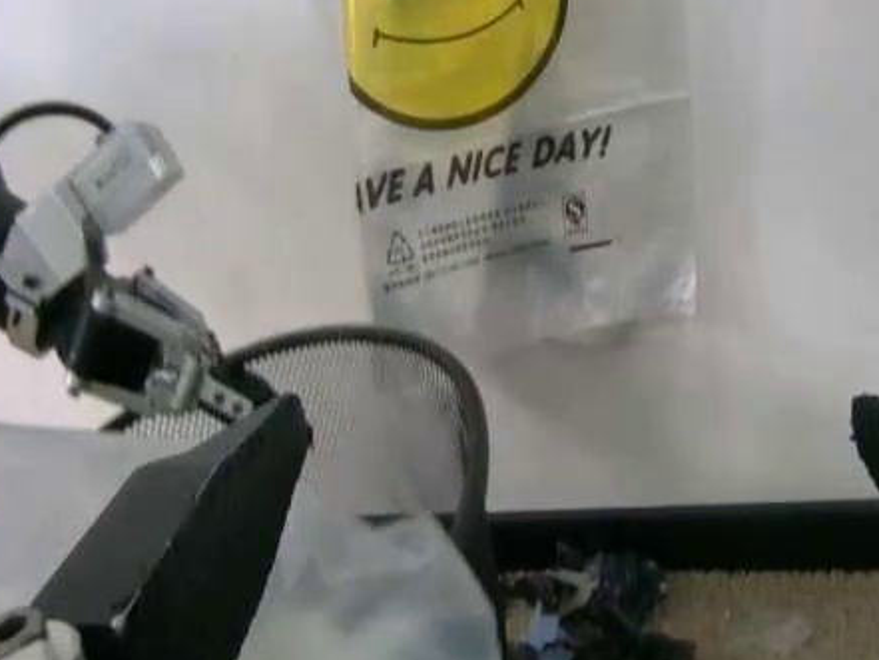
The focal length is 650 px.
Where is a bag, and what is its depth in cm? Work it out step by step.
Position in the image: (517, 48)
Endpoints: (356, 136), (688, 127)
Apparent size = √((688 − 356)² + (136 − 127)²) = 332 px
Physical size ≈ 22.0 cm
Distance = focal length × physical size / apparent size = 650 × 22.0 / 332 = 43.1 cm
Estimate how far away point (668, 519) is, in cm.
57.1
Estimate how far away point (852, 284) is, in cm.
45.8
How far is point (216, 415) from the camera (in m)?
0.34
